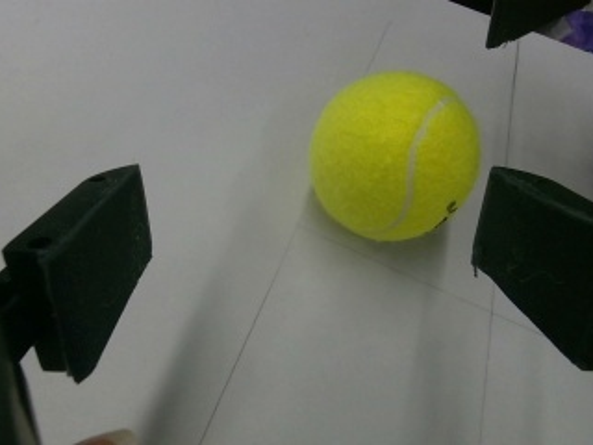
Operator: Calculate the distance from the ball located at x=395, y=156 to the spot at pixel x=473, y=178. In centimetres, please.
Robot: ~3.7 cm
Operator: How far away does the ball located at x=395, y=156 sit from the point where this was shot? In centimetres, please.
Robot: ~13.4 cm
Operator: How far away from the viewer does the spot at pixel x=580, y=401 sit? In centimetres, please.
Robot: ~16.4 cm
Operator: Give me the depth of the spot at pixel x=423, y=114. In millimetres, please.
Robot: ~136 mm
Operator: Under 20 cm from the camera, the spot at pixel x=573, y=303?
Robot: Yes
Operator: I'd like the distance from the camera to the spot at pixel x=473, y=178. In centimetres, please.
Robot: ~15.0 cm
